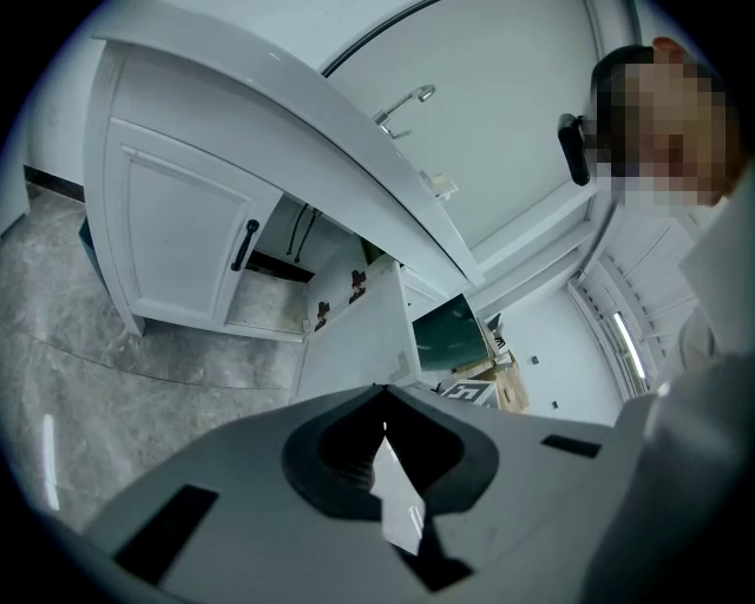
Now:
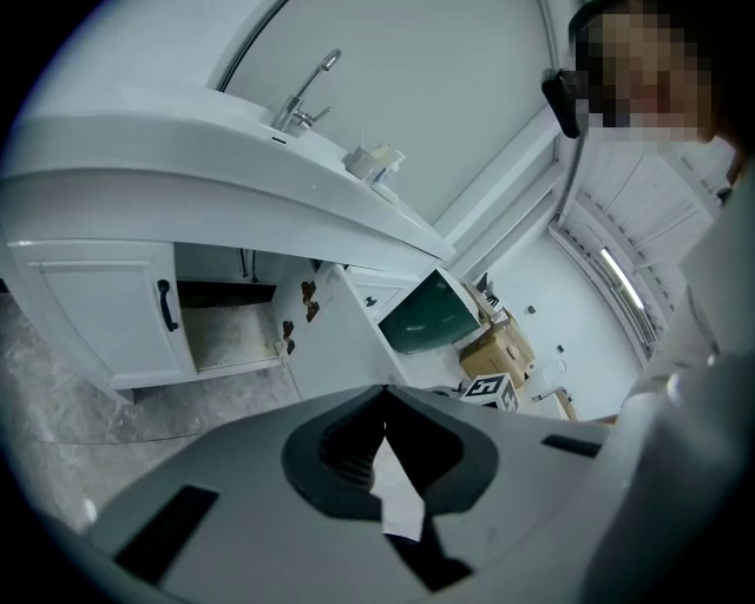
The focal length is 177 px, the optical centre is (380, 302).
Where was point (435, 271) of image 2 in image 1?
[461, 295]
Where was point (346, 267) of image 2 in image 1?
[401, 265]
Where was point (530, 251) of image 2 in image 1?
[546, 302]
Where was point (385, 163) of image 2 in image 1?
[439, 190]
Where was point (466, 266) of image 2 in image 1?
[482, 301]
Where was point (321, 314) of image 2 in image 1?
[362, 302]
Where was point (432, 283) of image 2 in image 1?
[450, 308]
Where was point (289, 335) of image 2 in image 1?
[324, 314]
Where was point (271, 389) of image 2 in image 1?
[281, 365]
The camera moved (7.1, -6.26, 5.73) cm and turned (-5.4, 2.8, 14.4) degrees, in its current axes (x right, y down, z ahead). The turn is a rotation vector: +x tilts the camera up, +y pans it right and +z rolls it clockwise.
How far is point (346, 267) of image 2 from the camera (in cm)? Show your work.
Same point in image 1: (401, 265)
Lens distortion: small
Without the rotation = (401, 265) rotated by (5.4, -2.8, -14.4) degrees = (381, 244)
Parallax in x = 381 - 346 = 35 px
Pixels from centre = 381 - 380 = 1 px
Depth = (focal length * move right - pixels from centre * move ahead) / parallax = (177 * 7.1 - 1 * 5.73) / 35 = (1256.7 - 5.73) / 35 = 1250.97 / 35 = 35.7 cm
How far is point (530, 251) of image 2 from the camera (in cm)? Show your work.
Same point in image 1: (546, 302)
Lens distortion: too large to triangulate
Estimated depth ~ 315.6 cm
